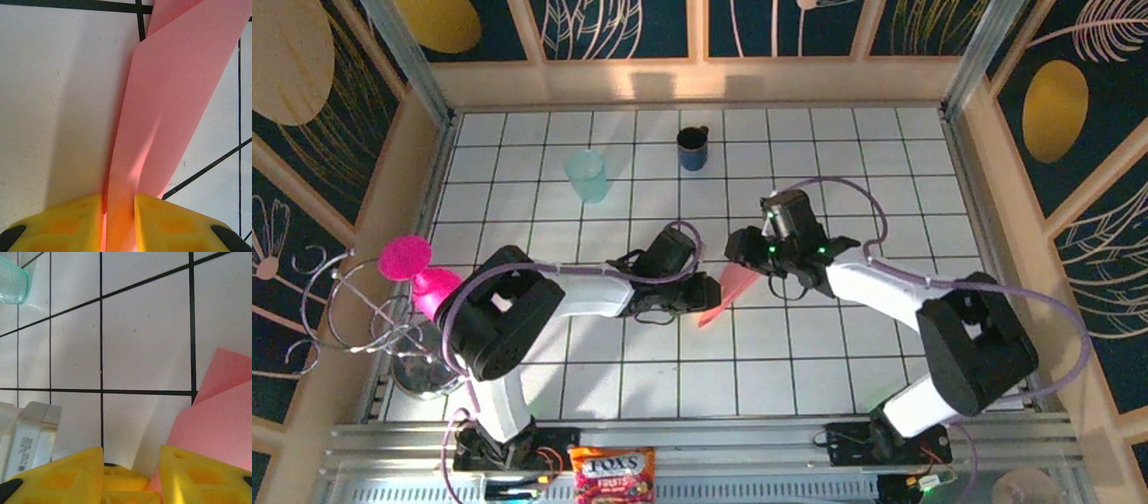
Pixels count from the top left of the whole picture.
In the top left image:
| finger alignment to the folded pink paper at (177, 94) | 3 centimetres right; 4 centimetres up |
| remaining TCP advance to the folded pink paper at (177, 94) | 4 centimetres |
